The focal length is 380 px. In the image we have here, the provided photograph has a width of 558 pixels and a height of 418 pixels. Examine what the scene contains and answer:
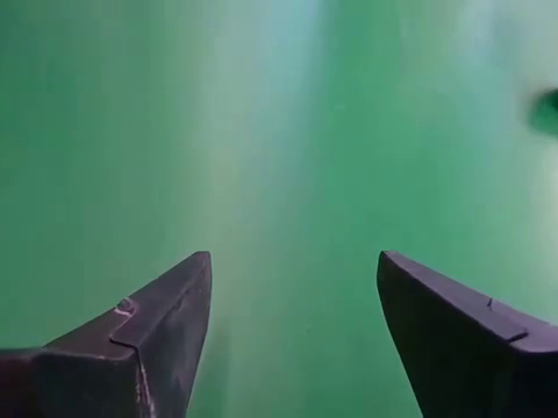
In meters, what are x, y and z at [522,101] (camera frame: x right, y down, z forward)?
(0.162, -0.071, 0.253)

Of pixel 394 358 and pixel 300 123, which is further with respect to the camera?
pixel 300 123

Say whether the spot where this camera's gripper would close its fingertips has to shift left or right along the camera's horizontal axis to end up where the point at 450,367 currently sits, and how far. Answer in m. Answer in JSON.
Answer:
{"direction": "right", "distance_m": 0.026}

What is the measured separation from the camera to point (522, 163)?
0.224 metres

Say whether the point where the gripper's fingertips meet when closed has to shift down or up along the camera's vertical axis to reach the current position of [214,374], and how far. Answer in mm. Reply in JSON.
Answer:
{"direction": "down", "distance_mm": 47}

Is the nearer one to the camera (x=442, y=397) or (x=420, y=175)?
(x=442, y=397)

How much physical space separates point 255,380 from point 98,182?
12.2 cm

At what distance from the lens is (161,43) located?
249mm

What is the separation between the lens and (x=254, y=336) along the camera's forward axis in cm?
15.6

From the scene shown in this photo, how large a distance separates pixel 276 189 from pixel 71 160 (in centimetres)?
10.8

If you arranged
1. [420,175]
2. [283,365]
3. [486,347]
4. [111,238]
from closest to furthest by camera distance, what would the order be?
[486,347] → [283,365] → [111,238] → [420,175]

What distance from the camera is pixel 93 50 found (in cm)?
23.9

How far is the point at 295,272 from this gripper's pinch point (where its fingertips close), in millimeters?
65

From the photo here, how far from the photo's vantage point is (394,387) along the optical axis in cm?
15.2

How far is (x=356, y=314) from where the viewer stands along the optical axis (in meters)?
0.166

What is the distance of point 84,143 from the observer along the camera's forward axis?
20.0 centimetres

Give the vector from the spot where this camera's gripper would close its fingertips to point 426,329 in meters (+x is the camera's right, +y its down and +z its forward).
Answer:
(0.024, 0.008, -0.026)

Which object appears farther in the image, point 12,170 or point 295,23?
point 295,23

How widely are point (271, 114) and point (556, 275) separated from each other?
171 millimetres

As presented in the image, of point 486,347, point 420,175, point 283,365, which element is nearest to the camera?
point 486,347

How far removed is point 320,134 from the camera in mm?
220

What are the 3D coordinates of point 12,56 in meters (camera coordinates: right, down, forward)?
(-0.167, -0.096, 0.230)

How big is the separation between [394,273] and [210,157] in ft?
0.437

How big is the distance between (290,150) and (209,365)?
118 millimetres

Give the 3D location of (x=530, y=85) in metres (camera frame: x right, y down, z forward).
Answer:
(0.174, -0.085, 0.262)

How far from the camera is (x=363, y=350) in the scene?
0.158m

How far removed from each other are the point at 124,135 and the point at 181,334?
16.0cm
